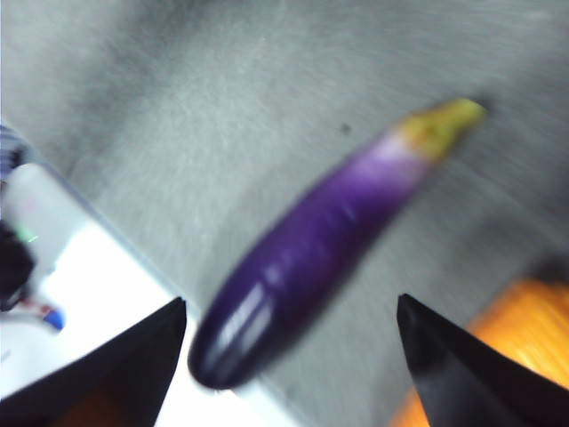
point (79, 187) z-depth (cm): 30
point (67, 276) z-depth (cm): 31
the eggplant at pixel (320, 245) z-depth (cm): 20
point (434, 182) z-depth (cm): 20
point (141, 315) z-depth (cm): 28
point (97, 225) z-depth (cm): 29
